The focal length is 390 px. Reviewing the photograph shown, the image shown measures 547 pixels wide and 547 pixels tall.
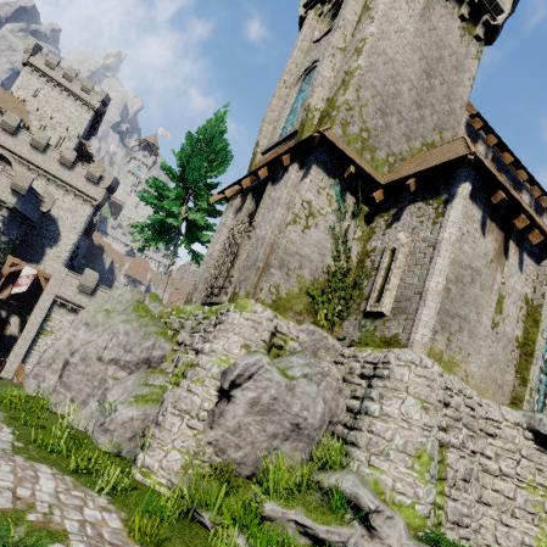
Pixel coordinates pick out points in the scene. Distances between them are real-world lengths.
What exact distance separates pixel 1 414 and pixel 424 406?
10.1 meters

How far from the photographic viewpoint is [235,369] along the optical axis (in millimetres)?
8505

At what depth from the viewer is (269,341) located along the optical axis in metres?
10.4

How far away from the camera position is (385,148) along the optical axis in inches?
595

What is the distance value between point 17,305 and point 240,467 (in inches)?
1471

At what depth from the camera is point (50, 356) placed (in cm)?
1471

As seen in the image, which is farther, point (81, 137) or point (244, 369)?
point (81, 137)

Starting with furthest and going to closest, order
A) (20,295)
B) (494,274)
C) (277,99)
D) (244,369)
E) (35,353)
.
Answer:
(20,295)
(35,353)
(277,99)
(494,274)
(244,369)

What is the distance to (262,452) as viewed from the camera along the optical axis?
8292 millimetres

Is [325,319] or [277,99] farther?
[277,99]

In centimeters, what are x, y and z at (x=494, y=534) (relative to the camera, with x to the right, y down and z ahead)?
(526, 633, 966)

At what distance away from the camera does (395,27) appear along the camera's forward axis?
1600 centimetres

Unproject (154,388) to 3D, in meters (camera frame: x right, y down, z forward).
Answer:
(-3.43, 3.29, 10.61)

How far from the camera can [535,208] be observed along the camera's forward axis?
69.1ft

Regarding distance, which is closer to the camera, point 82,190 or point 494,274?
point 494,274

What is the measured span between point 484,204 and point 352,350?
19.5ft

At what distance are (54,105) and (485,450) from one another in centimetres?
6141

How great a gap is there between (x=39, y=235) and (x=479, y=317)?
4102cm

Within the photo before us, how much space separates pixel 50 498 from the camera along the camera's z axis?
5175 millimetres

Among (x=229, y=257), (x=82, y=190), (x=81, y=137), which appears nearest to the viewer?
(x=229, y=257)

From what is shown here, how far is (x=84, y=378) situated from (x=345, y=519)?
9.29 m

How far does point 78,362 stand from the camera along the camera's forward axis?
1211 cm

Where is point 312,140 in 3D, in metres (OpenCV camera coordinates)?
(1.09, -3.95, 12.33)
